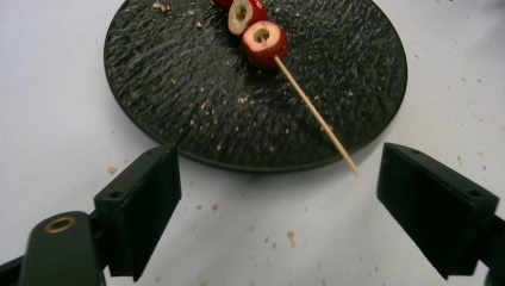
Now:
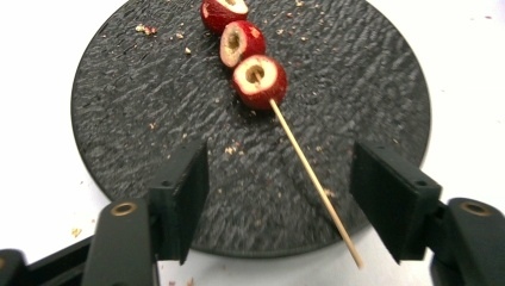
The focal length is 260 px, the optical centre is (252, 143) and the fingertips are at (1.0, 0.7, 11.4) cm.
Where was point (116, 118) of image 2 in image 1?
[141, 75]
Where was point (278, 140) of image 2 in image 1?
[282, 93]
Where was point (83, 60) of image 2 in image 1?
[111, 28]
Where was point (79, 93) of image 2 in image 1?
[109, 53]
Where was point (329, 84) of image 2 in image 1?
[321, 49]
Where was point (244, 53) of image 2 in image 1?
[250, 20]
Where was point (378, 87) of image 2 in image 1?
[362, 50]
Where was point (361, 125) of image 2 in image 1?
[350, 79]
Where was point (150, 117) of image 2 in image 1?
[170, 75]
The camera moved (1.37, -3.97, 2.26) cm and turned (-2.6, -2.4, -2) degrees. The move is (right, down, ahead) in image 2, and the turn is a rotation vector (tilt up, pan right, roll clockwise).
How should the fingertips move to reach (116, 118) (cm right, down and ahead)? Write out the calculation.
In image 1: (141, 75)
Lens distortion: small
Without the rotation = (141, 75) rotated by (2.6, 2.4, 2) degrees = (155, 60)
Disparity in y = 60 - 118 = -58 px
Pixels from centre = 60 - 143 = -83 px
Depth = (focal length · move down - pixels from centre · move ahead) / disparity = (260 · (-3.97) - (-83) · 2.26) / (-58) = (-1032.2 - (-187.58)) / (-58) = -844.62 / (-58) = 14.6 cm
Right of the camera = (x - centre x) · depth / focal length = (116 - 252) · 14.6 / 260 = -7.6 cm
Down from the camera = (y - centre y) · depth / focal length = (118 - 143) · 14.6 / 260 = -1.4 cm
Offset = (right, down, depth) - fingertips = (-7.6, -1.4, 14.6) - (1.0, 0.7, 11.4) = (-8.6, -2.1, 3.2) cm
Between the fingers? no
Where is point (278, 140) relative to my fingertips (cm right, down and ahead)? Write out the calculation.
In image 1: (282, 93)
Lens distortion: small
Without the rotation = (282, 93) rotated by (2.6, 2.4, 2) degrees = (295, 82)
Disparity in y = 82 - 140 = -58 px
Pixels from centre = 82 - 143 = -61 px
Depth = (focal length · move down - pixels from centre · move ahead) / disparity = (260 · (-3.97) - (-61) · 2.26) / (-58) = (-1032.2 - (-137.86)) / (-58) = -894.34 / (-58) = 15.4 cm
Right of the camera = (x - centre x) · depth / focal length = (278 - 252) · 15.4 / 260 = 1.5 cm
Down from the camera = (y - centre y) · depth / focal length = (140 - 143) · 15.4 / 260 = -0.2 cm
Offset = (right, down, depth) - fingertips = (1.5, -0.2, 15.4) - (1.0, 0.7, 11.4) = (0.5, -0.9, 4.0) cm
Between the fingers? no
